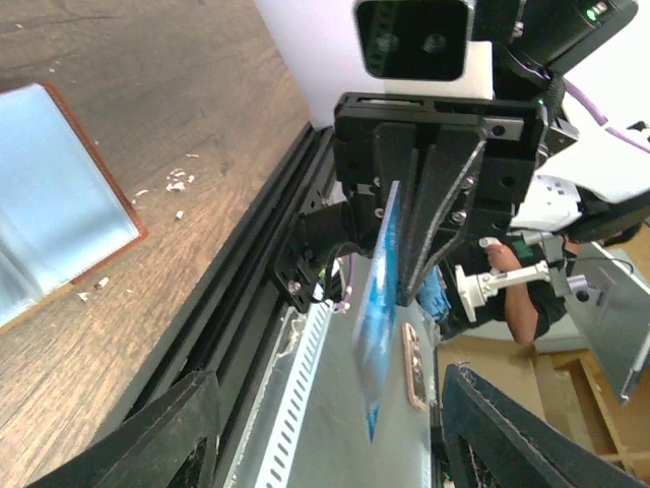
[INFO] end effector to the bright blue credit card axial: 2.0 cm
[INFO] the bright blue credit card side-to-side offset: Right by 1.3 cm
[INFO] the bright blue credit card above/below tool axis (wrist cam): Up by 0.4 cm
